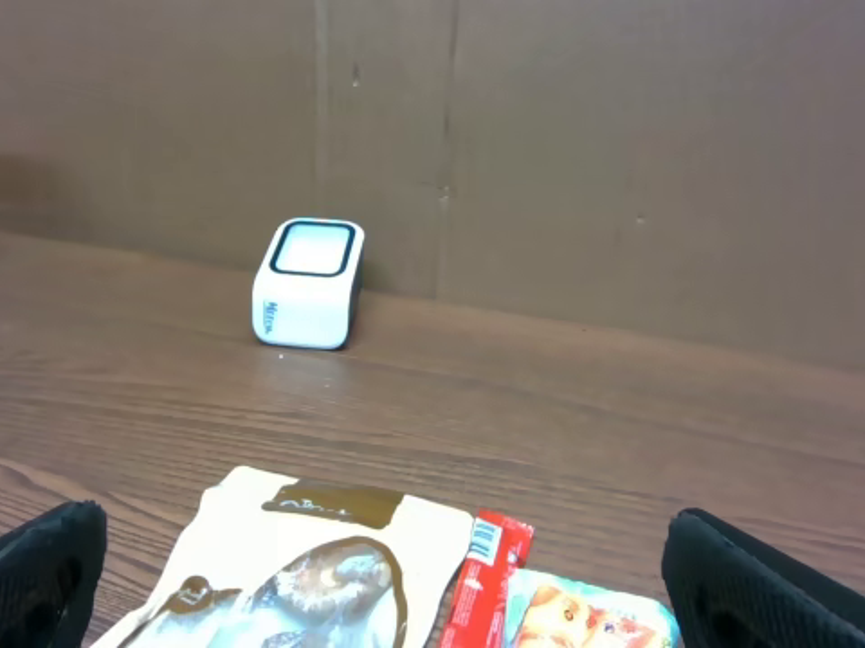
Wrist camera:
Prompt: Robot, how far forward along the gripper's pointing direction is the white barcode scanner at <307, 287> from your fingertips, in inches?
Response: Around 16.1 inches

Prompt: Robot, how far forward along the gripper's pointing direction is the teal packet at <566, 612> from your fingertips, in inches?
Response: Around 3.7 inches

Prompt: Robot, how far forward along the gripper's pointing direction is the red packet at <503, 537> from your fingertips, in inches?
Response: Around 6.9 inches

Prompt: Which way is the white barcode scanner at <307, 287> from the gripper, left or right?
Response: Left

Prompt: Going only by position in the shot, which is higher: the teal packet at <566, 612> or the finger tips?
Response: The finger tips

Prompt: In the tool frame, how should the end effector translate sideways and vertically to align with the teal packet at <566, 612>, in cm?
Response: Right 7.2 centimeters, down 13.6 centimeters

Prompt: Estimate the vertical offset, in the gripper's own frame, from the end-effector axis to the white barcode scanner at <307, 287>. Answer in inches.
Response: Down 4.6 inches

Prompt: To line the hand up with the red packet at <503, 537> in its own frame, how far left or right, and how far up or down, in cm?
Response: Right 6.4 centimeters, down 17.5 centimeters

